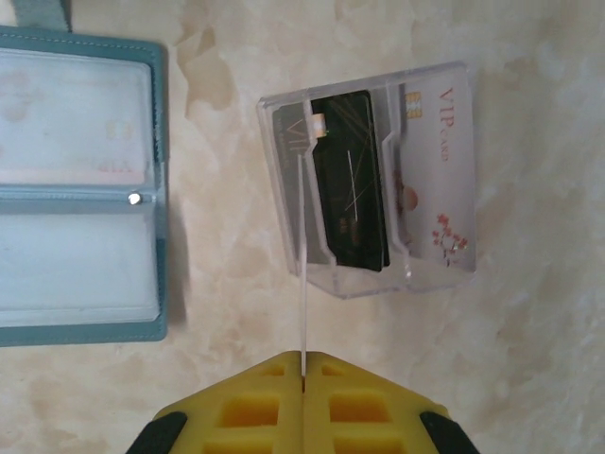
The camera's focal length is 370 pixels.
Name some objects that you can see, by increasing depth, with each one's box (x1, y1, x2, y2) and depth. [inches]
clear plastic card holder: [257, 62, 476, 298]; 6.6 in
black card: [312, 91, 389, 271]; 7.0 in
blue card wallet: [0, 26, 167, 346]; 7.4 in

